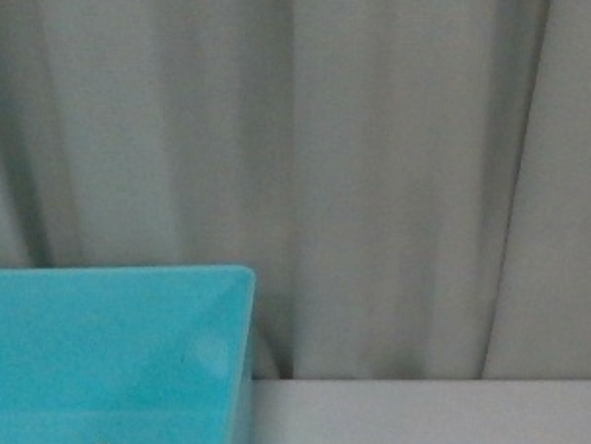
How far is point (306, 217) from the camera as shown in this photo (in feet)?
1.487

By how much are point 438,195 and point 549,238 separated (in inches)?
2.81

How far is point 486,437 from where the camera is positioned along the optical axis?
18.17 inches

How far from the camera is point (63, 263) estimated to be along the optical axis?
49.3 centimetres

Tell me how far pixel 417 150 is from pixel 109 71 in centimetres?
16.8

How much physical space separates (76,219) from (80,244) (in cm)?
1.6

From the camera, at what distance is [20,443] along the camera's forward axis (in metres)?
0.466

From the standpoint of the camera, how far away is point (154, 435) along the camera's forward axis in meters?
0.468

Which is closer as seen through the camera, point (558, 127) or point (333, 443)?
point (558, 127)

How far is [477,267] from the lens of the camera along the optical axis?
18.58 inches

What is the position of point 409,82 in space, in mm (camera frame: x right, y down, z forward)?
(60, -72, 410)

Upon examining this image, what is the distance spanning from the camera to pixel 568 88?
1.302ft

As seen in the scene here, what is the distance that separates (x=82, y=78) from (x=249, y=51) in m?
0.088

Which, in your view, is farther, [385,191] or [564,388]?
[564,388]

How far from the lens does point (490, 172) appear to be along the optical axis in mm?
442

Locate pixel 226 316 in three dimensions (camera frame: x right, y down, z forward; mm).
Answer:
(-40, 56, 455)

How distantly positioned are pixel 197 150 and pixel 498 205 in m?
0.177

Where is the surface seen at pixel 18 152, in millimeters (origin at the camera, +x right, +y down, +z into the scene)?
(-156, -38, 458)

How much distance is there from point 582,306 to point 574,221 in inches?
2.61

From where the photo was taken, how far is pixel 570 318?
47.9 centimetres

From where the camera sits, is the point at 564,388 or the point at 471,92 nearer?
the point at 471,92
